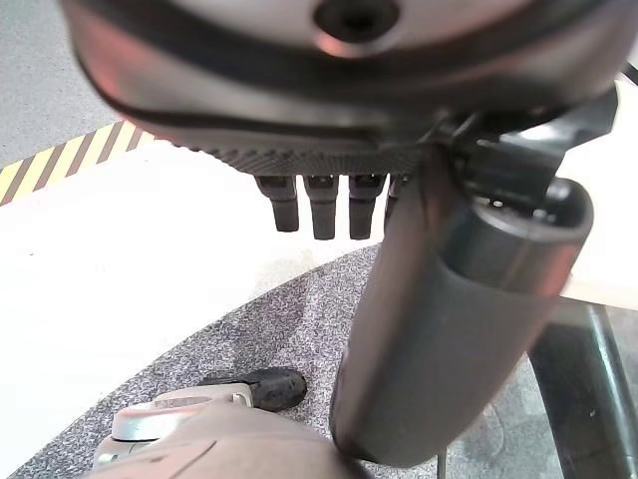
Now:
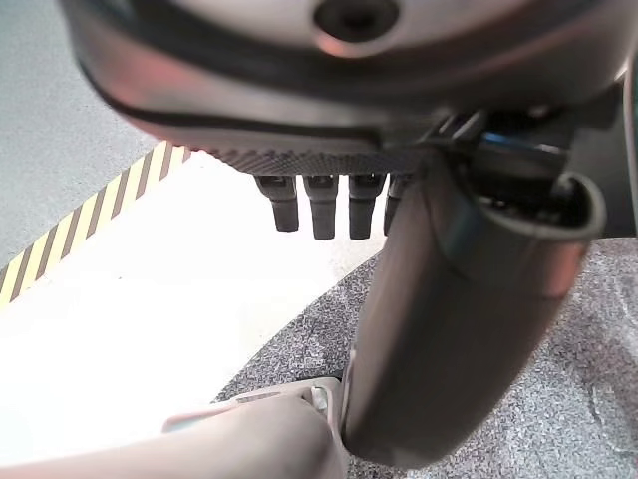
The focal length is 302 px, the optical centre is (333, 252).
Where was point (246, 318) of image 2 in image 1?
[165, 316]
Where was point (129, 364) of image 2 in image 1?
[28, 345]
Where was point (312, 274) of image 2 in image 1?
[237, 285]
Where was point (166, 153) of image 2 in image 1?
[111, 140]
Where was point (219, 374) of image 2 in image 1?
[127, 366]
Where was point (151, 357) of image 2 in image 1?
[54, 341]
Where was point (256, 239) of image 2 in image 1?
[190, 244]
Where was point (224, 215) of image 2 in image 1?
[162, 214]
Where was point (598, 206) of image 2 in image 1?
on the gripper
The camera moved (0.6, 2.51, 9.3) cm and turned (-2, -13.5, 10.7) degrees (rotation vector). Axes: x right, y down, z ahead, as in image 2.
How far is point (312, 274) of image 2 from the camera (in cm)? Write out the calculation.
Match in image 1: (237, 285)
Lens distortion: small
With the camera's turn undone = (237, 285) rotated by (2, 13.5, -10.7) degrees = (317, 283)
Parallax in y = 283 - 274 = 9 px, too small to triangulate
Estimated depth ≈ 55.3 cm
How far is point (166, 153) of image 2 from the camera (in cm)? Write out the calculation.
Match in image 1: (111, 140)
Lens distortion: small
With the camera's turn undone = (111, 140) rotated by (2, 13.5, -10.7) degrees = (189, 176)
Parallax in x = 189 - 166 = 23 px
Pixels from centre = 189 - 333 = -144 px
Depth = (focal length · move right - pixels from centre · move ahead) / parallax = (302 · 0.6 - (-144) · 9.3) / 23 = (181.2 - (-1339.2)) / 23 = 1520.4 / 23 = 66.1 cm
